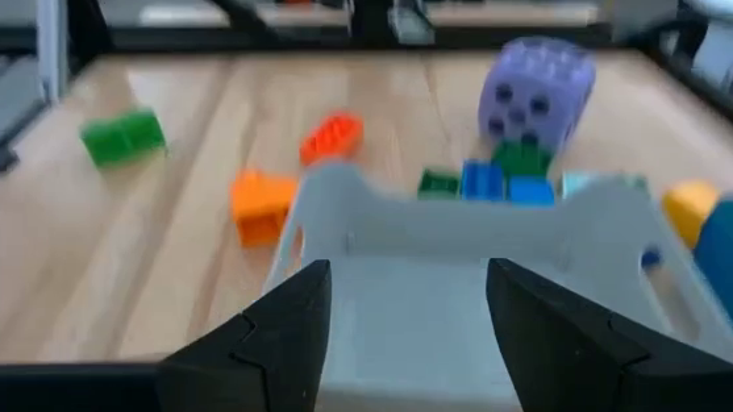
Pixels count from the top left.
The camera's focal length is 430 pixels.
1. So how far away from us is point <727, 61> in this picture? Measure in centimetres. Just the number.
161
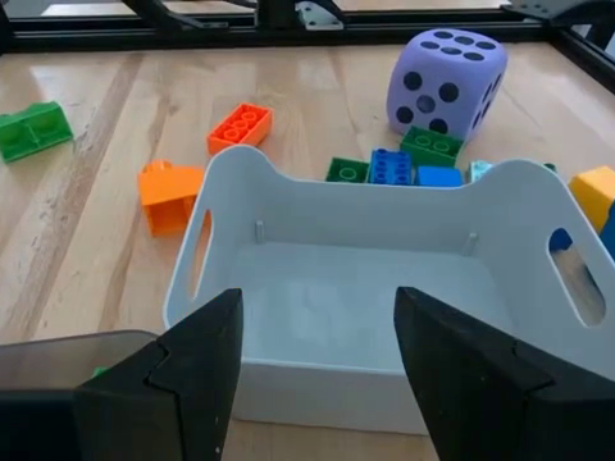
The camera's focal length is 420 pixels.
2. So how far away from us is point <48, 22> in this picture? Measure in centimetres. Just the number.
52
